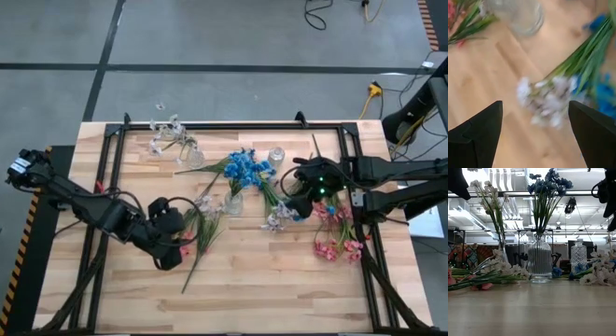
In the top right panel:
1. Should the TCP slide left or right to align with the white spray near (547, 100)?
right
